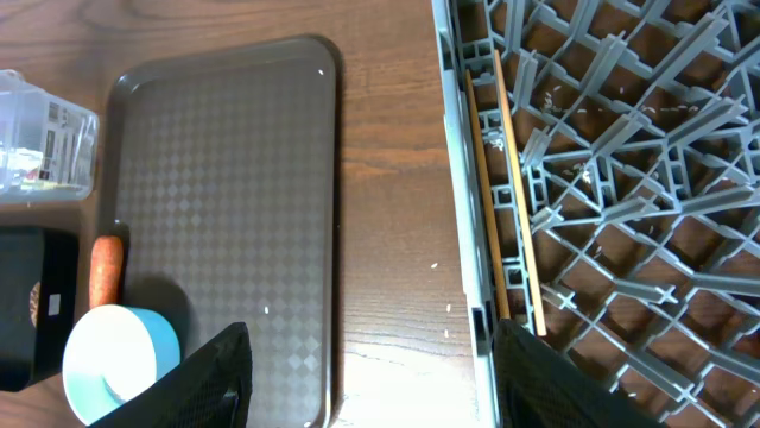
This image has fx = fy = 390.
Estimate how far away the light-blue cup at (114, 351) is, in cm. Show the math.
Real size ~ 11.8 cm
Edges: (64, 385), (164, 319)
Size in pixels = sqrt((164 - 64)**2 + (385 - 319)**2) = 120 px
Depth = focal length * real size / size in pixels = 390 * 11.8 / 120 = 38.4 cm
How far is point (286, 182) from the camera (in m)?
0.399
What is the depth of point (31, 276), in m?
0.455
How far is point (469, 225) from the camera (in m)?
0.247
